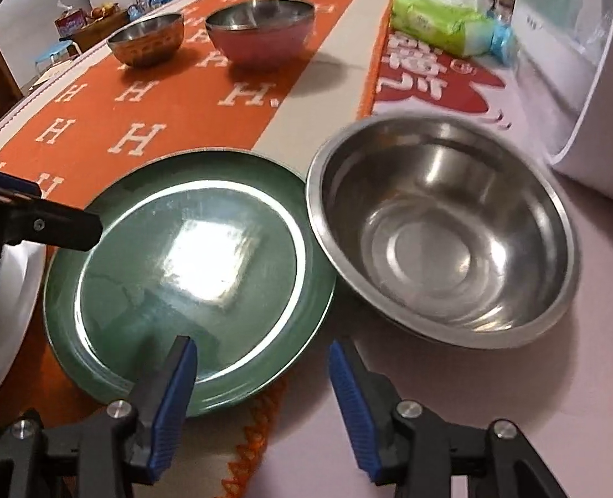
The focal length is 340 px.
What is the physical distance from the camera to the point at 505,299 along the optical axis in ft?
0.53

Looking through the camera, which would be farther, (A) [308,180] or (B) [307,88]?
(B) [307,88]

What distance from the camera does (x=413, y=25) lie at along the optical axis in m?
0.38

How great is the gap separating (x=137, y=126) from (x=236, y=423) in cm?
28.0

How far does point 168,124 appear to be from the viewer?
0.28 metres

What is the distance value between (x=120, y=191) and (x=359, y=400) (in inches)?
8.11

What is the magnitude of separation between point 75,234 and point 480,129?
0.766 ft

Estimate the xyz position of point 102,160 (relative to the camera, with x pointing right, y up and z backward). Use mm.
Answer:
(-181, 82, -257)

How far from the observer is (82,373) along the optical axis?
0.442ft

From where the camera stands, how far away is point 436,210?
20.8cm

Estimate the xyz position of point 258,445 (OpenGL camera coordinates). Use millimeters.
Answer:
(-19, -88, -133)

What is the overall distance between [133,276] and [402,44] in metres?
0.43

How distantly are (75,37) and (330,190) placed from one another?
269.5 centimetres

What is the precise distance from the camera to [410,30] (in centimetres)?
39.8

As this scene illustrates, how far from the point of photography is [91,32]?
5.425 ft

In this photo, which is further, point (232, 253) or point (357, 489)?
point (232, 253)

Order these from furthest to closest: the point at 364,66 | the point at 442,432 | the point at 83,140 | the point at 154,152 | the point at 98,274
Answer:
the point at 364,66 > the point at 83,140 > the point at 154,152 > the point at 98,274 > the point at 442,432

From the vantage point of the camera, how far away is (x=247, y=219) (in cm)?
20.0

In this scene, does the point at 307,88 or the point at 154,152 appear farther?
the point at 307,88

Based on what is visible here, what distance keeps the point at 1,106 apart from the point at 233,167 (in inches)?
145.10

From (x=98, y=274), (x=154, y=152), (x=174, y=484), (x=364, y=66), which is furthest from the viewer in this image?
(x=364, y=66)

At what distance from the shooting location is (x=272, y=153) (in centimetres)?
24.8

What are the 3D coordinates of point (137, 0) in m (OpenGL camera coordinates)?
(-1.189, 1.897, -1.805)
